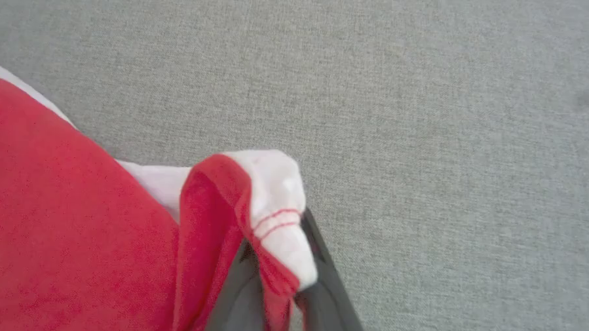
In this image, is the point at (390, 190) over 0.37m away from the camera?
no
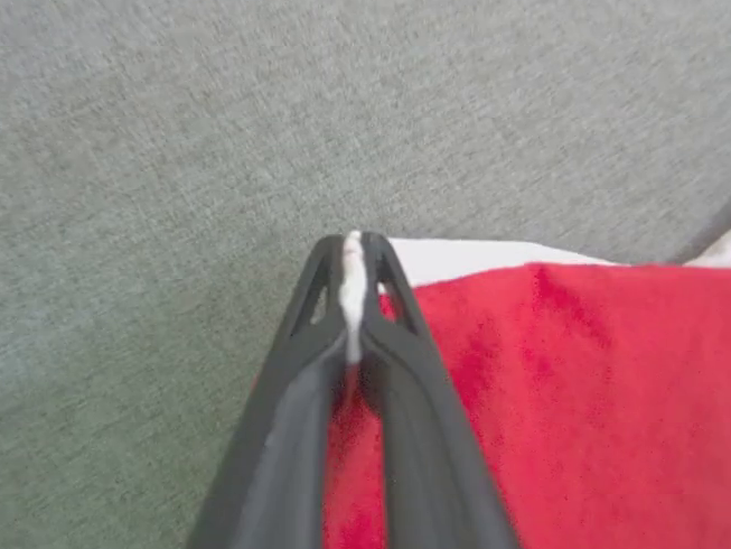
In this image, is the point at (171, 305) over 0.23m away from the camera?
no
